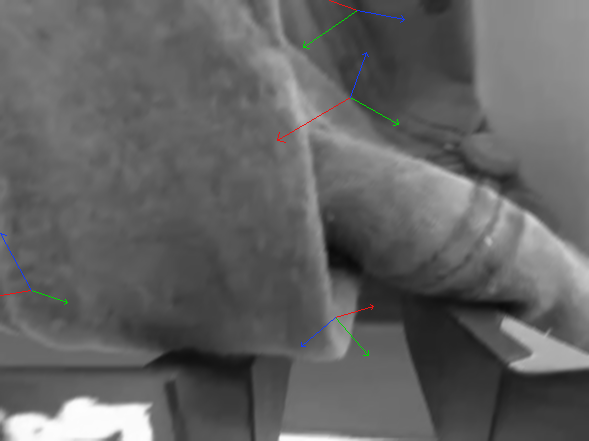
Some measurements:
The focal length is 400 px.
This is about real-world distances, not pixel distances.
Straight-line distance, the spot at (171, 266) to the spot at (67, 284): 18 millimetres.
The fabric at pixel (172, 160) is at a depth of 64 millimetres.
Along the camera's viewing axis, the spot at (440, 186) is 73 millimetres out.
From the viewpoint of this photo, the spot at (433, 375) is 81 millimetres away.
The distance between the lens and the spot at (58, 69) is 66 millimetres.
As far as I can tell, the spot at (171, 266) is 66 millimetres from the camera.
